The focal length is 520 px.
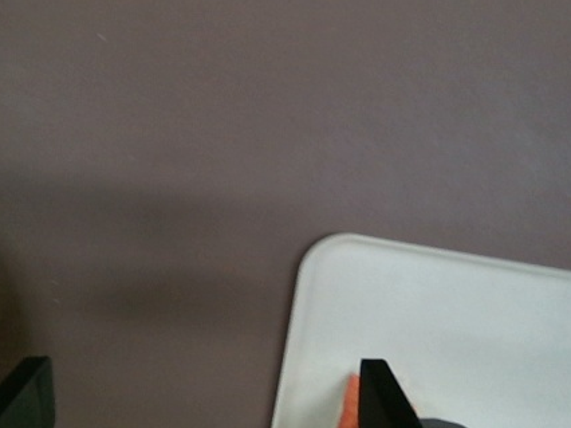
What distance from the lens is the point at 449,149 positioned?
0.368m

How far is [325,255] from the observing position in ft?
1.219

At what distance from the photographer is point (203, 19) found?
1.185 ft

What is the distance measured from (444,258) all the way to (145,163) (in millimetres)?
222

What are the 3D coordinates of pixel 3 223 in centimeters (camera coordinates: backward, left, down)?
(-37.4, 21.1, 0.7)

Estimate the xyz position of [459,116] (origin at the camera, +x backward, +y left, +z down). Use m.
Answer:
(-0.366, -0.119, -0.068)

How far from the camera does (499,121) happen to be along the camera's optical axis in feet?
1.201

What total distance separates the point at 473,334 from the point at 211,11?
0.294 meters

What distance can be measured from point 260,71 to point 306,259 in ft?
0.447

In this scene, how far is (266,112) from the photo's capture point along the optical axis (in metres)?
0.367

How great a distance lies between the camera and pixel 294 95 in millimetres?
366

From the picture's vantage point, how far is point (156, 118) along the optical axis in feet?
1.205

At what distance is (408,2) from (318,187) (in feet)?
0.464

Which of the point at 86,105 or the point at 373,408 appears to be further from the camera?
the point at 86,105

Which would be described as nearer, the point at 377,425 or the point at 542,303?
the point at 377,425

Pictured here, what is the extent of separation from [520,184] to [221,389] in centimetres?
25.8

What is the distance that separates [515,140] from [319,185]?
0.138 meters

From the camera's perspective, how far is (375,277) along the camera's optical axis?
374 mm

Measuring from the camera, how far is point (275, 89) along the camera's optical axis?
365mm

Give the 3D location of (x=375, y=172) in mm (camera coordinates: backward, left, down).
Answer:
(-370, -63, -29)
